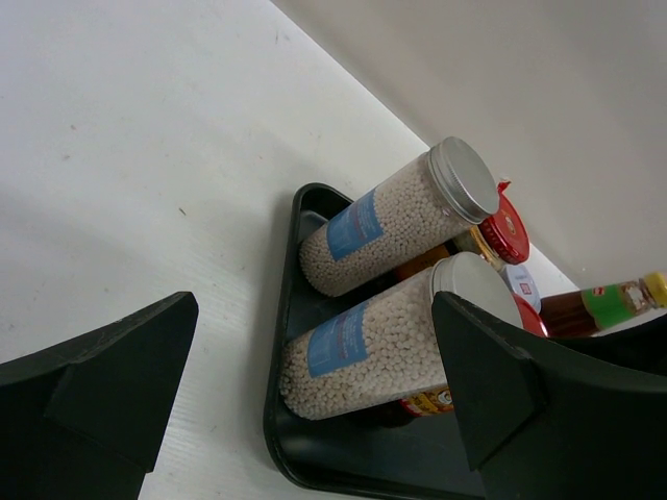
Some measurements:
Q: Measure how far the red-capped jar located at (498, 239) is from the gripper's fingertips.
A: approx 190 mm
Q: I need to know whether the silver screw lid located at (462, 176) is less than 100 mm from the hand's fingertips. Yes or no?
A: no
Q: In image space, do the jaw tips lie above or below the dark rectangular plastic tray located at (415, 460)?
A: In the camera image, the jaw tips are above the dark rectangular plastic tray located at (415, 460).
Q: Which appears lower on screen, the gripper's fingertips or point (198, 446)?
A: Point (198, 446) is lower in the image.
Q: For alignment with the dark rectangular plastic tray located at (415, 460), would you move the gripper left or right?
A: Right, no doubt.
